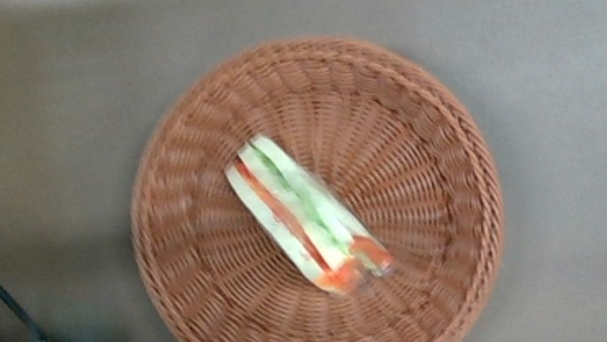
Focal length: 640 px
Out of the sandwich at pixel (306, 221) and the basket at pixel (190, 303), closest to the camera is the sandwich.
